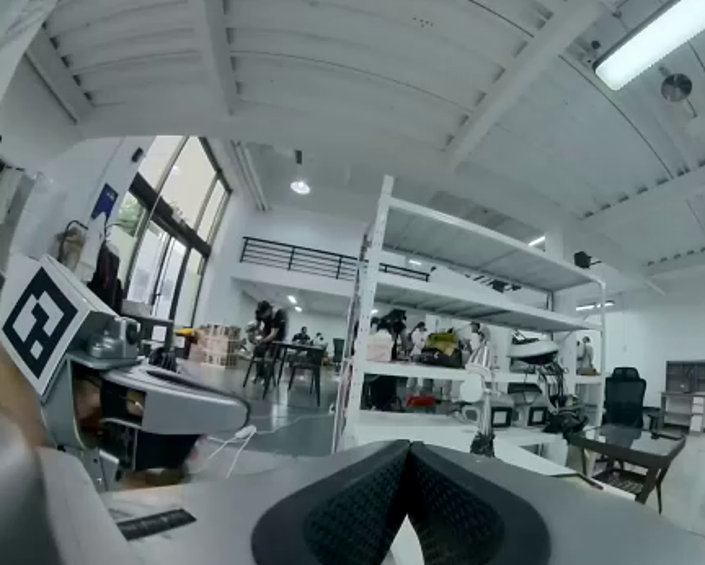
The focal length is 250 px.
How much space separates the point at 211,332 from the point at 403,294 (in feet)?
15.996

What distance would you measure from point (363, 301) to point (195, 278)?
6018 millimetres

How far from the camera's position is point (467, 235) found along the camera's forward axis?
1.381 metres

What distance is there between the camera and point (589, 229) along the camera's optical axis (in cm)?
199.0

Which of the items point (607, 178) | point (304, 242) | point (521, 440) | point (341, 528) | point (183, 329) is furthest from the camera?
point (304, 242)

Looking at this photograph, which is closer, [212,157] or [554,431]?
[554,431]

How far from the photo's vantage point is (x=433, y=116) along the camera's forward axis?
169.5 cm

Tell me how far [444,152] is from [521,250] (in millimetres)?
1204

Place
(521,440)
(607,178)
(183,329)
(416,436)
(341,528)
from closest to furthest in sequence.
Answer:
(341,528) → (416,436) → (521,440) → (607,178) → (183,329)

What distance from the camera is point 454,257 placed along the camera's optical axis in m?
1.723

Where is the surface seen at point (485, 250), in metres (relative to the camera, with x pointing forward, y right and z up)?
(1.489, 0.879, 0.236)

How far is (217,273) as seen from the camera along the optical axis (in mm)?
6214

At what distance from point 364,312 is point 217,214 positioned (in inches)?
263.52

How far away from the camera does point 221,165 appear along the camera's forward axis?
5.783m

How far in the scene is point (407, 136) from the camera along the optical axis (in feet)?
6.437

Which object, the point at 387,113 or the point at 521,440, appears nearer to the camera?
the point at 521,440

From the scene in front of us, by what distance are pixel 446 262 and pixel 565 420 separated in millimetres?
1465

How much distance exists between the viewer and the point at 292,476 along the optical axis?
6.7 centimetres

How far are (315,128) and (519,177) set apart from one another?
74.44 inches

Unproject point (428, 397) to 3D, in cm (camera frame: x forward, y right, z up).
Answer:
(194.3, 64.6, -102.3)

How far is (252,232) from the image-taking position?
7.204m

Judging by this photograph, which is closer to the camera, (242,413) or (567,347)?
(242,413)

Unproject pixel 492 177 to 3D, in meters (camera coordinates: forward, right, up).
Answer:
(2.049, 1.285, 1.063)
